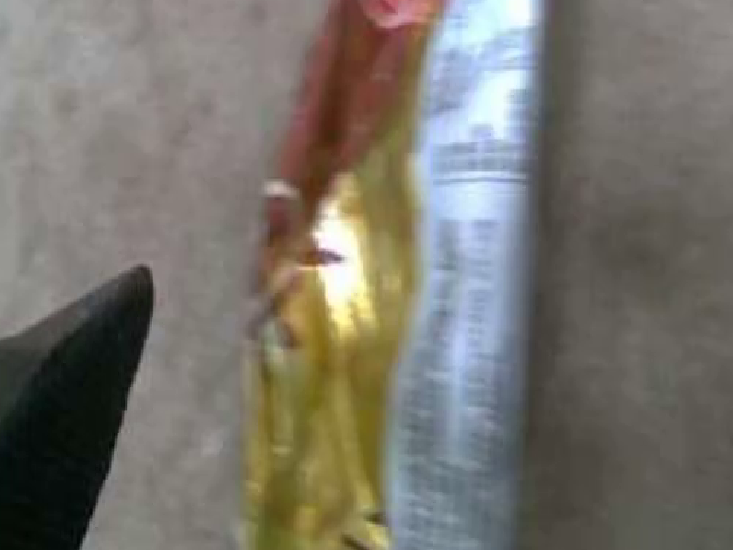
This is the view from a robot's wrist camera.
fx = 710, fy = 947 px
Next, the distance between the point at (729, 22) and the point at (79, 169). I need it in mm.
171 mm
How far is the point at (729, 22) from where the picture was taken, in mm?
176 mm
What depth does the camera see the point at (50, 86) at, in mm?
192 mm
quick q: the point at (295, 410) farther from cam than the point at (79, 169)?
No
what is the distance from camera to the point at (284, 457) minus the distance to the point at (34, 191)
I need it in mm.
-28 mm
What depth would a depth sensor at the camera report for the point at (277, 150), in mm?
183 mm
